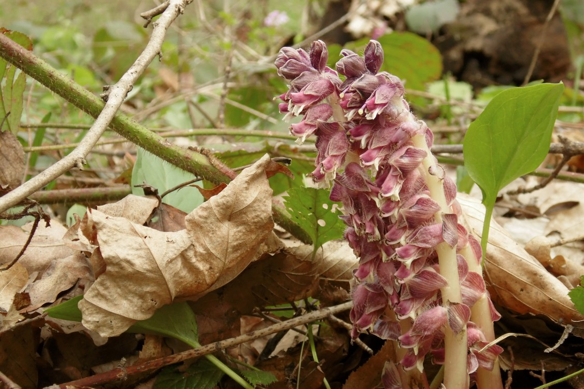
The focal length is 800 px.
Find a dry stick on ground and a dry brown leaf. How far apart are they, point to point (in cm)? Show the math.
Dry stick on ground: pixel (204, 350), depth ~ 29.0 cm
Dry brown leaf: pixel (177, 254), depth ~ 27.9 cm
Offset in the image plane ~ 3.6 cm
Depth offset = 29.0 - 27.9 = 1.1 cm
Total distance = sqrt(offset in the image plane**2 + depth offset**2) = sqrt(3.6**2 + 1.1**2) = 3.8 cm
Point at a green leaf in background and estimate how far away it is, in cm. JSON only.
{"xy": [510, 139], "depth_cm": 28.2}
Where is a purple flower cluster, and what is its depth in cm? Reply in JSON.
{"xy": [387, 199], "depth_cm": 24.5}
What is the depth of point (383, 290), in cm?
26.0
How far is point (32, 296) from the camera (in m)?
0.301
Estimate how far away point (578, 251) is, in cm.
39.9
